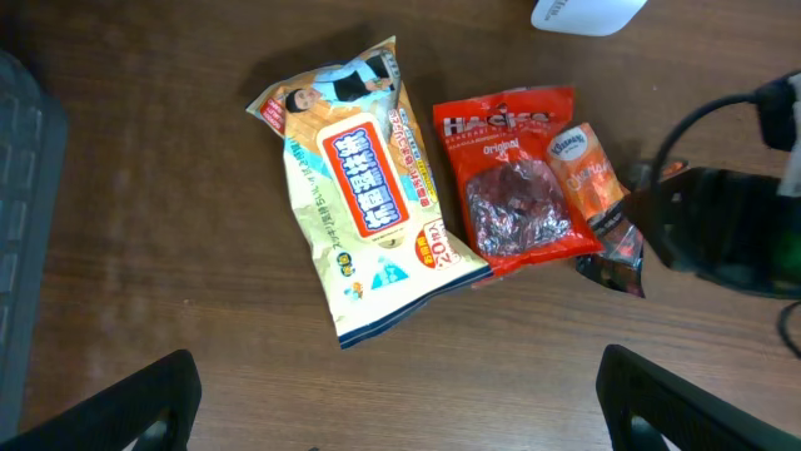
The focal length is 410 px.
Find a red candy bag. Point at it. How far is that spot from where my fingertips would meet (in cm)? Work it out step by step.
Where the fingertips would meet: pixel (397, 370), depth ≈ 9.5 cm
Red candy bag: pixel (498, 129), depth ≈ 33.4 cm
Ahead = object depth − fingertip depth = 33.4 − 9.5 = 23.9 cm
Right of the fingertips ≈ 8.1 cm
Down from the fingertips ≈ -11.3 cm
Distance = √(ahead² + right² + down²) = √(23.9² + 8.1² + (-11.3)²) = 27.6 cm
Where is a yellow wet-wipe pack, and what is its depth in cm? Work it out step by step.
Location: (391, 258)
Opposite edges: (318, 70), (415, 309)
Apparent size = √((415 − 318)² + (309 − 70)²) = 258 px
Physical size ≈ 20.3 cm
Distance from the camera = focal length × physical size / apparent size = 410 × 20.3 / 258 = 32.3 cm
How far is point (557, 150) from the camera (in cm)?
34.3
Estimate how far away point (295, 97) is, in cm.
30.6
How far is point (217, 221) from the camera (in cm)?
34.3
